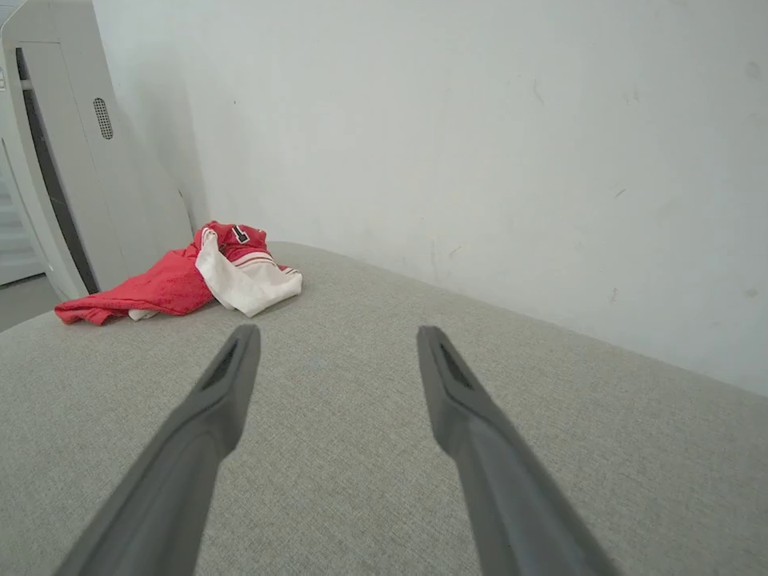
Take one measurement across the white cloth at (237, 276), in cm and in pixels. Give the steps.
True size ≈ 10.6 cm
Edge pixels: (196, 259), (287, 298)
Size in pixels = sqrt((287 - 196)^2 + (298 - 259)^2) = 99 px
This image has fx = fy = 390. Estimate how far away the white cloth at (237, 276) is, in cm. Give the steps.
Depth = focal length * true size / size in pixels = 390 * 10.6 / 99 = 41.8 cm
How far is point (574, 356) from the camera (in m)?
0.357
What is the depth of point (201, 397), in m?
0.085
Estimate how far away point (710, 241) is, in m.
0.425
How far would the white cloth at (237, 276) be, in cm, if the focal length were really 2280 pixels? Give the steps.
Depth = focal length * true size / size in pixels = 2280 * 10.6 / 99 = 244.1 cm
